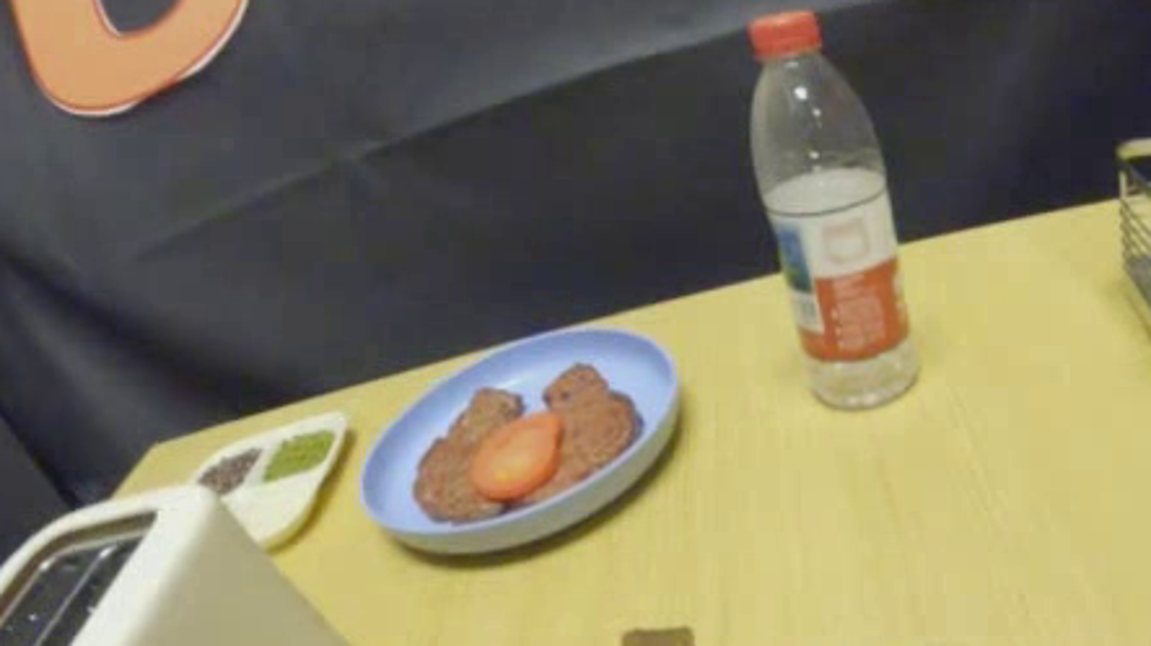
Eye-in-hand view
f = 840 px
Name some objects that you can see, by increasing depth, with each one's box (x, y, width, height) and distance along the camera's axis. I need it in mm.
1. clear plastic bottle: [749, 10, 169, 397], 378 mm
2. tomato slice: [469, 413, 91, 90], 467 mm
3. brown meat patty: [415, 389, 109, 135], 480 mm
4. brown meat patty: [521, 363, 119, 140], 490 mm
5. white square plate: [189, 410, 161, 140], 528 mm
6. blue plate: [360, 327, 319, 228], 538 mm

